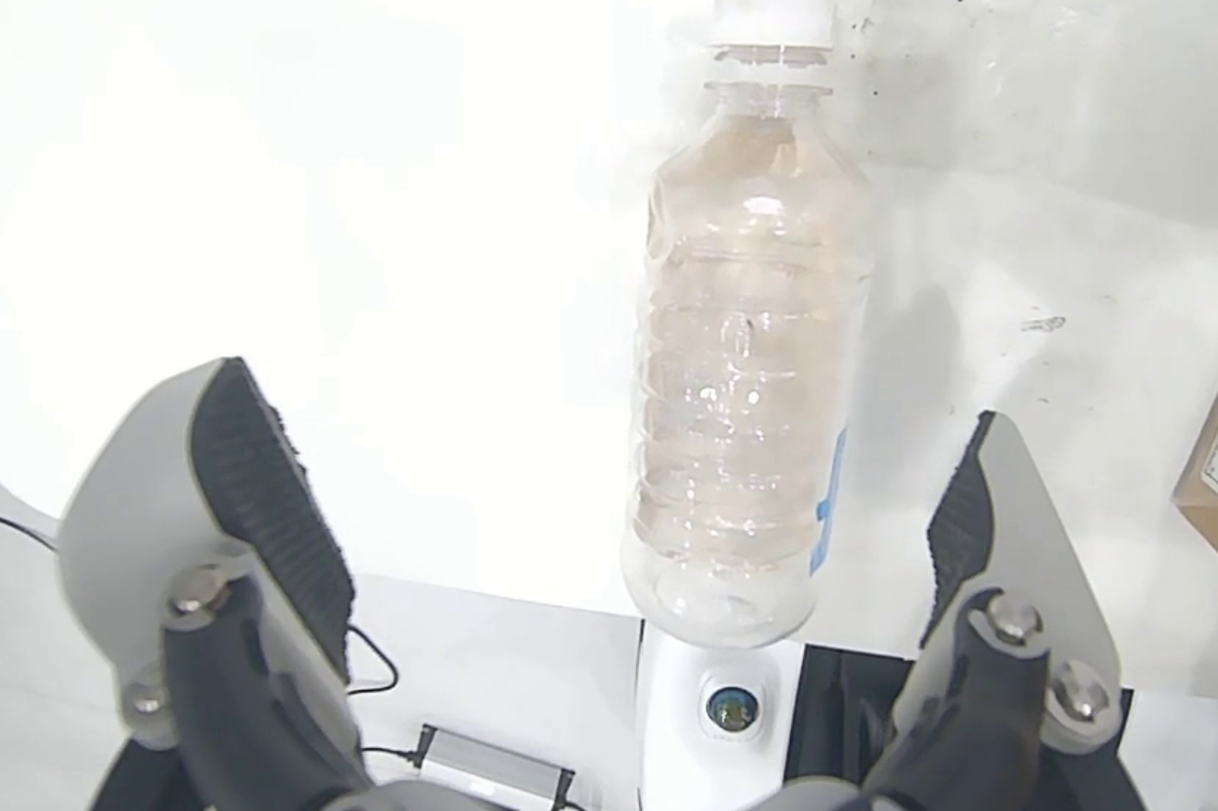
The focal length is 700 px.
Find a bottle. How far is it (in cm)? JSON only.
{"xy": [758, 240], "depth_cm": 17.1}
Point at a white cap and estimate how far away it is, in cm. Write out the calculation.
Position in the image: (797, 21)
Endpoints: (713, 15), (834, 21)
Apparent size = sqrt((834 - 713)**2 + (21 - 15)**2) = 121 px
Actual size ~ 2.8 cm
Distance from the camera = focal length * actual size / apparent size = 700 * 2.8 / 121 = 16.2 cm
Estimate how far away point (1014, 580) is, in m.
0.093
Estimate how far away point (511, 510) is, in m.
0.281
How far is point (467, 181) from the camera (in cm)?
22.6
